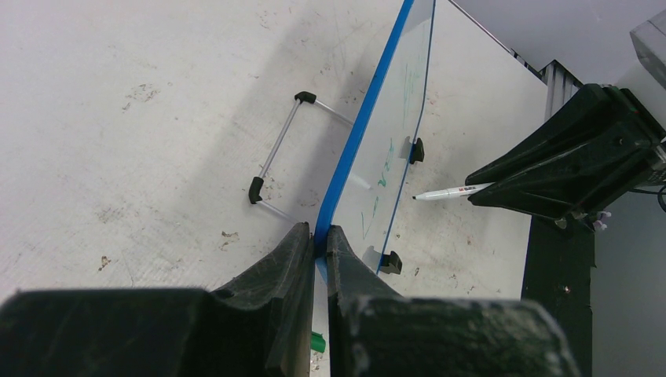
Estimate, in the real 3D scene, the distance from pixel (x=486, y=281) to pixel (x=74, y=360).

456 millimetres.

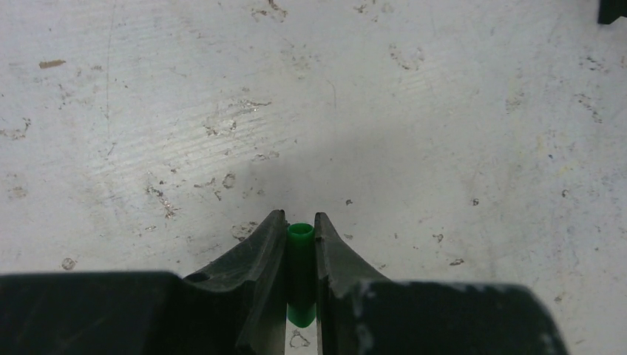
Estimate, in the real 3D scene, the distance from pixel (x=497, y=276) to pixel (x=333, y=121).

166 millimetres.

